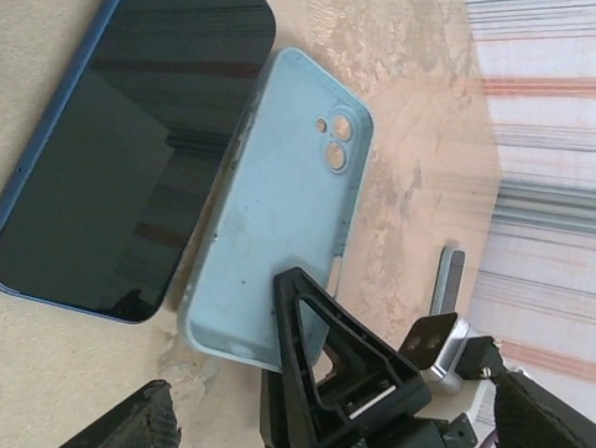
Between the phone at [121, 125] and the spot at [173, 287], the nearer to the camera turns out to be the phone at [121, 125].
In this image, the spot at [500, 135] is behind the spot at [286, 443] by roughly 47.0 cm.
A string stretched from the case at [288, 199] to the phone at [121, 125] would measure 9.0 cm.
